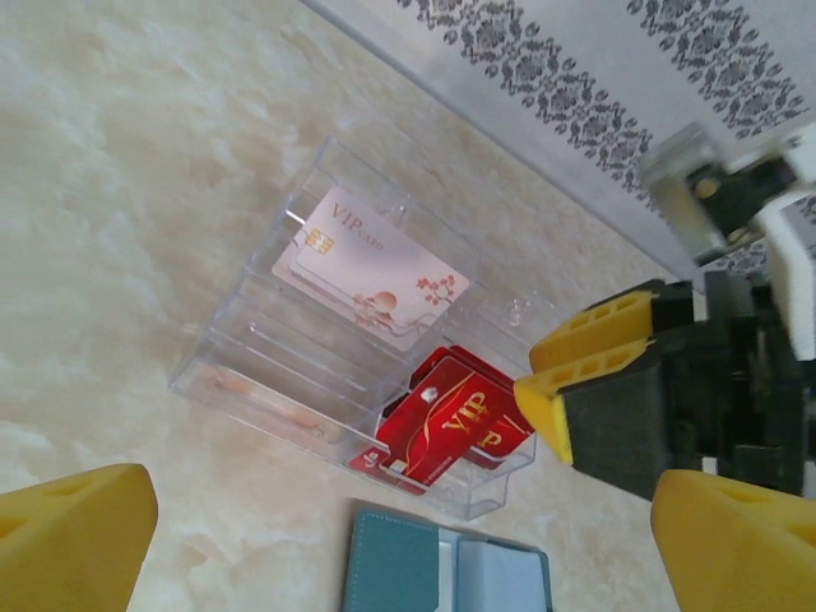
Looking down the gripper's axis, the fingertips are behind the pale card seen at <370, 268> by 16 cm.
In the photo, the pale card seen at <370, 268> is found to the left of the gripper.
